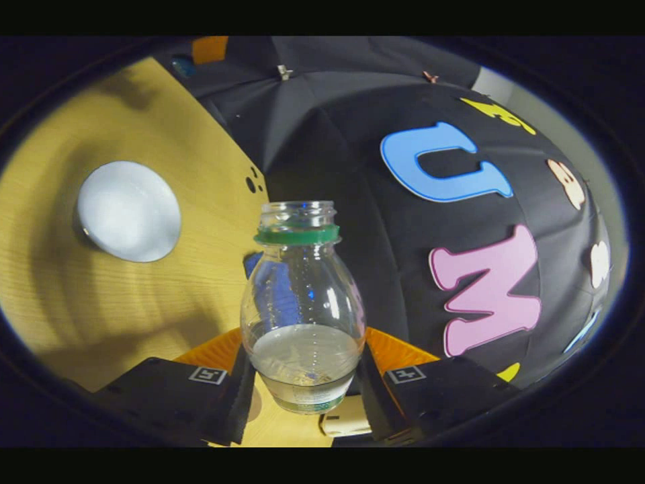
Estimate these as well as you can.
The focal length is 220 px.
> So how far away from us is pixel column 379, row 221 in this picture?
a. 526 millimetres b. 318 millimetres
a
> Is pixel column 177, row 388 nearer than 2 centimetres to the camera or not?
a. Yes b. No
b
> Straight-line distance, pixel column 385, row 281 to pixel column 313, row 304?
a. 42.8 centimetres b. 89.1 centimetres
a
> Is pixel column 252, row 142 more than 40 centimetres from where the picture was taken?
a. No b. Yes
b
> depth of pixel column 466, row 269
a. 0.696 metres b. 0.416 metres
b
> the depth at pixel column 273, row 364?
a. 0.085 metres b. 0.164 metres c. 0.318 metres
a
